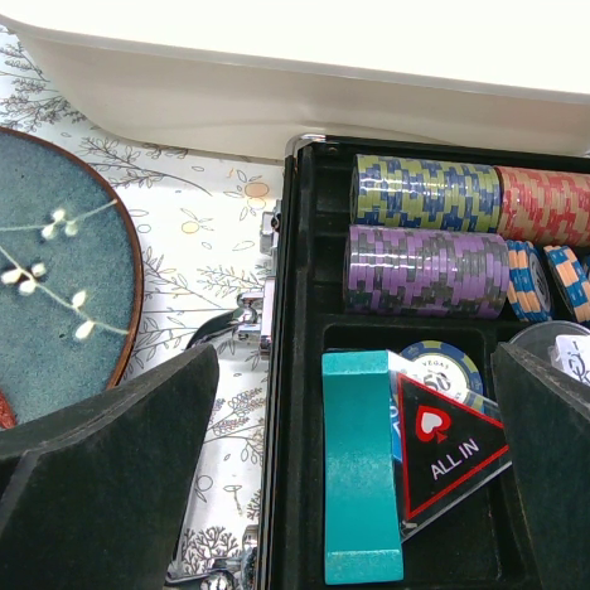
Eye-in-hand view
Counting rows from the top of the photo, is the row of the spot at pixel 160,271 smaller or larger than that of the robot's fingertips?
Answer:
Smaller
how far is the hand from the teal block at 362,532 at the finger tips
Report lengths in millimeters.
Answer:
59
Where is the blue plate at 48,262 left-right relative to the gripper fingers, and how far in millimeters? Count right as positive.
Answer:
-134
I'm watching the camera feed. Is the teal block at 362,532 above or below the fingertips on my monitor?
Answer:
Below
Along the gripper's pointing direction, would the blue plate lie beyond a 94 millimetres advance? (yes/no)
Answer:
No
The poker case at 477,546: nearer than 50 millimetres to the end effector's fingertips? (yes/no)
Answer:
No
